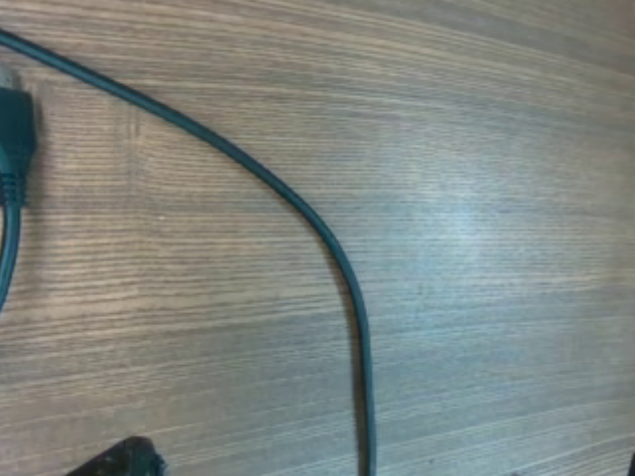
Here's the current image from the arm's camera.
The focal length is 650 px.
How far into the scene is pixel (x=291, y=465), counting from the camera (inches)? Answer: 13.2 inches
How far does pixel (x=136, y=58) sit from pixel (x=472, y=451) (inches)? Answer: 11.5 inches
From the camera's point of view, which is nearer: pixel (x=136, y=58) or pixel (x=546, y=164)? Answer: pixel (x=136, y=58)
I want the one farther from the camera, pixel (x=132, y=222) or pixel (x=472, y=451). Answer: pixel (x=472, y=451)
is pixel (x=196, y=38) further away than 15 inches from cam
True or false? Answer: false
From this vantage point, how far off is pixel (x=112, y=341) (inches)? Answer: 11.3 inches
